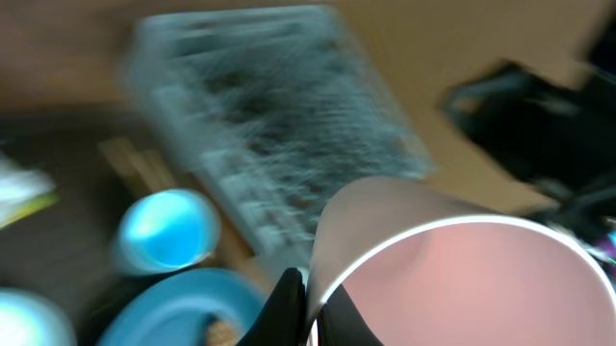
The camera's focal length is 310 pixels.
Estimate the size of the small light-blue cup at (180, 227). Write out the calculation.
True size ≈ 12.5 cm
Opposite edges: (115, 244), (218, 218)
Size in the image = √((218 - 115)² + (244 - 218)²) = 106 px
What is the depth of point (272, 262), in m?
0.426
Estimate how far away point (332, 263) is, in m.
0.079
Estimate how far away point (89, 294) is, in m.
0.301
